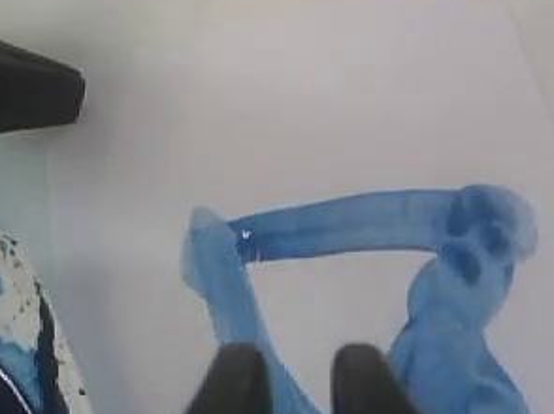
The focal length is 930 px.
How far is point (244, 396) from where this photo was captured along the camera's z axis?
0.104 metres

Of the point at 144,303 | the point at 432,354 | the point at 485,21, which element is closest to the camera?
the point at 432,354

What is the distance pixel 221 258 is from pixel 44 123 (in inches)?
3.91

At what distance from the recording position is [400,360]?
0.346 m

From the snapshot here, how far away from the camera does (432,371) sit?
343 millimetres

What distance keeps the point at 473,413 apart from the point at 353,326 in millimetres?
54

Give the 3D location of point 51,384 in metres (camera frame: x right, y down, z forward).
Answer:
(-0.084, 0.066, 0.349)

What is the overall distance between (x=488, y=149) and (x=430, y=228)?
0.042m

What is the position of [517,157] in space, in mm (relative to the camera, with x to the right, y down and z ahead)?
(97, -20, 374)

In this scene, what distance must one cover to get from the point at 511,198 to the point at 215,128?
0.422 ft

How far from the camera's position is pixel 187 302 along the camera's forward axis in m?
0.370

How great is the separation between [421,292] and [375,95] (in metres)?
0.092

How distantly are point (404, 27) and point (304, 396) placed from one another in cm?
16.9

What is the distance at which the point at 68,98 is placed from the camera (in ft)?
1.316

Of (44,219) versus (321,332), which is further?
(44,219)

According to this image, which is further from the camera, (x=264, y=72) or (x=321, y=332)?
(x=264, y=72)

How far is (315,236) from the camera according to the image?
373 millimetres

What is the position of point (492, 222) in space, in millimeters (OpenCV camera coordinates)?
(84, 6, 363)

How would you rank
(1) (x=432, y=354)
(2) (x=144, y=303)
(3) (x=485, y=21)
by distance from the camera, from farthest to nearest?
(3) (x=485, y=21), (2) (x=144, y=303), (1) (x=432, y=354)

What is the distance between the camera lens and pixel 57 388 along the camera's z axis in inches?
13.67

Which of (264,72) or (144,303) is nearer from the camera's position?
(144,303)

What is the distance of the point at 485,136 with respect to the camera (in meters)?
0.380

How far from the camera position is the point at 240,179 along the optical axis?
39.0 cm
